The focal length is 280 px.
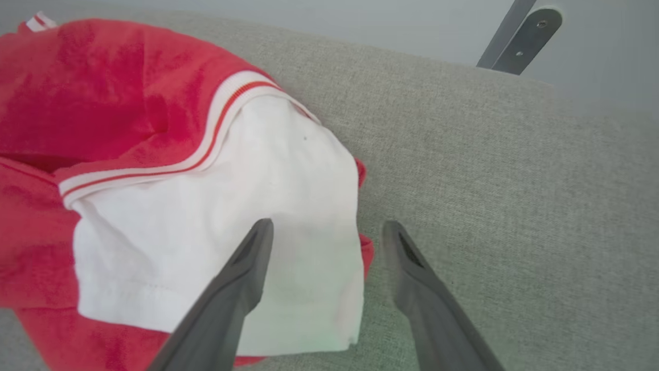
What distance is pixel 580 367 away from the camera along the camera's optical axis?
134 millimetres

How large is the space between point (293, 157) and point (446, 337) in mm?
93

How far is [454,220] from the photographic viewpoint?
159mm

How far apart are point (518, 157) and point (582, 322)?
0.09m

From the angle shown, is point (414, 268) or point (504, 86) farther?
point (504, 86)

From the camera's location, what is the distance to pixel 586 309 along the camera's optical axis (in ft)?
0.47

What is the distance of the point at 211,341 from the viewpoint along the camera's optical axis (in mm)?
64

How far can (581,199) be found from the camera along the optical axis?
0.16 meters

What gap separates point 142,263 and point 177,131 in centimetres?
7.0

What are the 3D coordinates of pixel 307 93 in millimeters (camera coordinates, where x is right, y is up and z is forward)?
(-15, 63, 190)

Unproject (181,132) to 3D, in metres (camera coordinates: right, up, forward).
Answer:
(-0.080, 0.029, 0.150)

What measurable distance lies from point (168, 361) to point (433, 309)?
0.198ft

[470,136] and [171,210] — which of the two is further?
[470,136]

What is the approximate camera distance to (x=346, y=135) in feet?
0.58

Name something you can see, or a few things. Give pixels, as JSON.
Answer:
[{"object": "metal bracket", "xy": [520, 36]}]

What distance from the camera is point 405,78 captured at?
7.70 inches

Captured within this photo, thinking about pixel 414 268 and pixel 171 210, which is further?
pixel 171 210

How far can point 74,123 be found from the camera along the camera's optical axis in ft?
0.48
